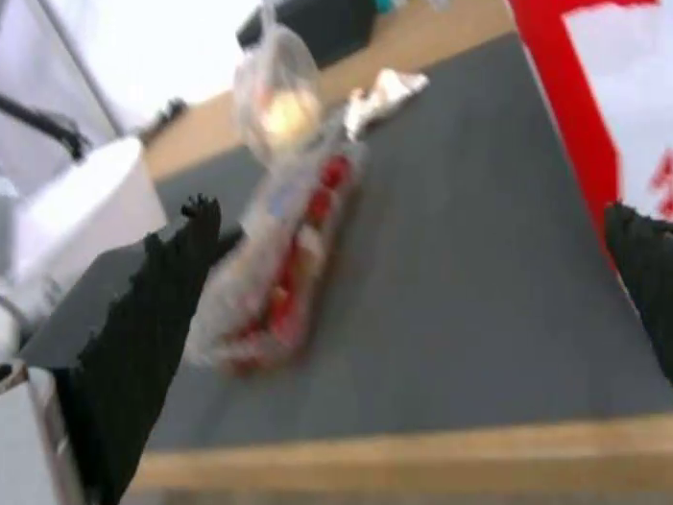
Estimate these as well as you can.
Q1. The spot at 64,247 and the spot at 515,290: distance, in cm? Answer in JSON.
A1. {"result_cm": 39.0}

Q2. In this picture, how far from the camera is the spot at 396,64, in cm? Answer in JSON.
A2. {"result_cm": 60.3}

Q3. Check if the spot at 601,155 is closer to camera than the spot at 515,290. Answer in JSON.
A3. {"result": true}

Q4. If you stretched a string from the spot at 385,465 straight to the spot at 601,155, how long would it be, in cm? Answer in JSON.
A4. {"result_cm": 16.5}

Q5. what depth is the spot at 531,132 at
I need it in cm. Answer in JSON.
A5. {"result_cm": 36.7}

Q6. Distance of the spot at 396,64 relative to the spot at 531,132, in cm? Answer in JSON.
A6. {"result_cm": 27.4}

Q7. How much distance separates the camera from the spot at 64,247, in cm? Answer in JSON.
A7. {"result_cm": 44.2}

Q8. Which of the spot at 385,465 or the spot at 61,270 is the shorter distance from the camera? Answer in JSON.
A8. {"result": "spot at 385,465"}

